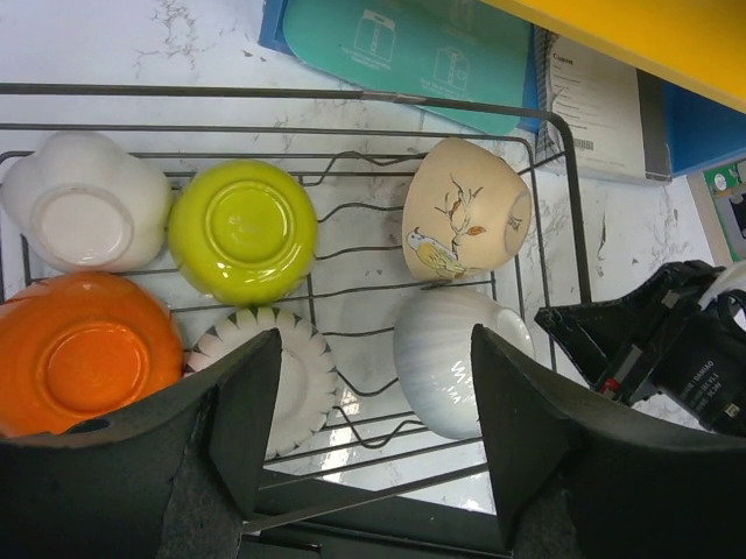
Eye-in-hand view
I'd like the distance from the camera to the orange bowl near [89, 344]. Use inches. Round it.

10 in

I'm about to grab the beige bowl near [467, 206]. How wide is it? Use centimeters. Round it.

9 cm

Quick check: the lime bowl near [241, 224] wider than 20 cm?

no

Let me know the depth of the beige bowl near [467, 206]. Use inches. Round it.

12 in

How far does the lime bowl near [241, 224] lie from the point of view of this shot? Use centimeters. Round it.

30 cm

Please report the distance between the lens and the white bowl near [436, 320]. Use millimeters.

314 mm

